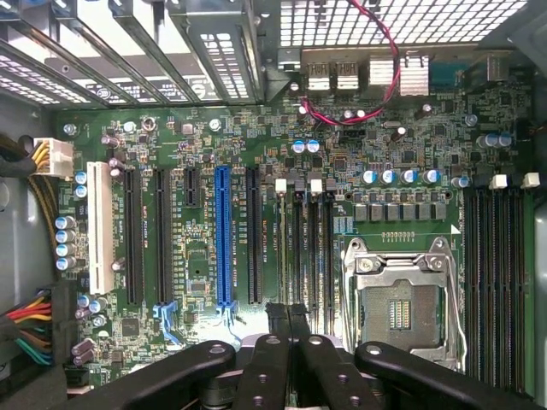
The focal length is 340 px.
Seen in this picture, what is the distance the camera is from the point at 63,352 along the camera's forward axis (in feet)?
0.707

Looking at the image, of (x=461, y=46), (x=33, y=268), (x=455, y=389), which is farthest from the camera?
(x=33, y=268)

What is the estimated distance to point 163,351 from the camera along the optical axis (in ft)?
0.754

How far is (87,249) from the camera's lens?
9.06 inches

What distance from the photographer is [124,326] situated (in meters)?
0.230

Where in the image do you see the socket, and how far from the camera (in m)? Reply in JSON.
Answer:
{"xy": [402, 299], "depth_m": 0.224}

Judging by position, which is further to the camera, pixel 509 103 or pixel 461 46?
pixel 509 103

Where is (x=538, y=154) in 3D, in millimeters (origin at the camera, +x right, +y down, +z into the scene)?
(174, -36, 218)

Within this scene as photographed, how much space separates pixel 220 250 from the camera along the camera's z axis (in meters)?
0.222

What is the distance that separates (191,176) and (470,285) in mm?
198

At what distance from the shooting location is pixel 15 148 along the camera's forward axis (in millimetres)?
195

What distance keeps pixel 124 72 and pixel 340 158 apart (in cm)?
13.8

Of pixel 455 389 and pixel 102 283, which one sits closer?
pixel 455 389

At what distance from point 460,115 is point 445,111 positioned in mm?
11

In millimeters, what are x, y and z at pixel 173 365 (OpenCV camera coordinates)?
(-26, 42, 89)

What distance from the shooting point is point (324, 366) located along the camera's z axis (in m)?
0.089

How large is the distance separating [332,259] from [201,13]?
0.533 feet

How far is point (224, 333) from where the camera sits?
0.750 feet
